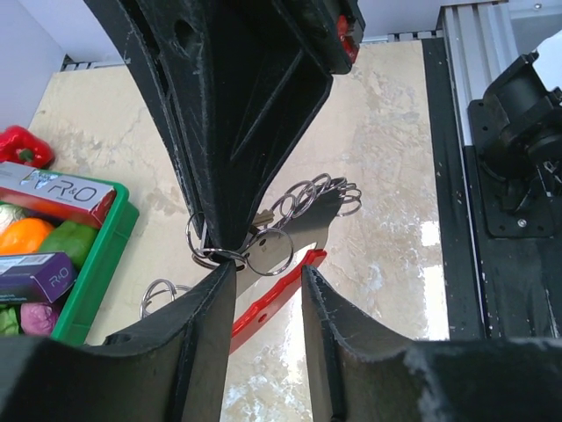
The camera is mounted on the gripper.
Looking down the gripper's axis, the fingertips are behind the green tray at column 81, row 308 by 11.6 cm.
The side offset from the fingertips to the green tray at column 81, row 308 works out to 24.9 cm to the left.
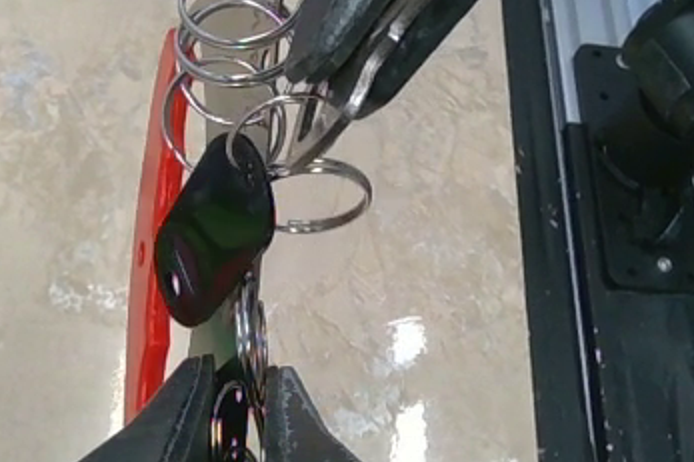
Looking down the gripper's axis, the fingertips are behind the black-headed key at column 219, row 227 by 1.7 cm.
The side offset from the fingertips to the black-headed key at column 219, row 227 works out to 0.3 cm to the left.
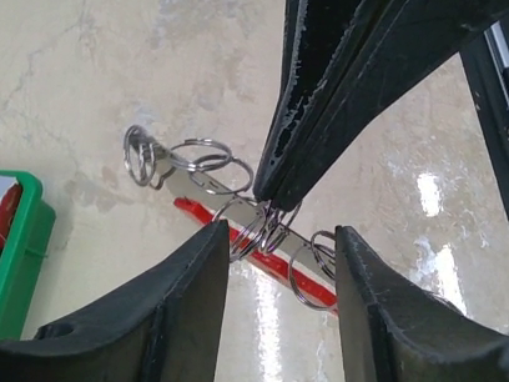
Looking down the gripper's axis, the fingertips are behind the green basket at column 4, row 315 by 8.3 cm.
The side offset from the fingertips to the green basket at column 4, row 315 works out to 23.7 cm to the left.
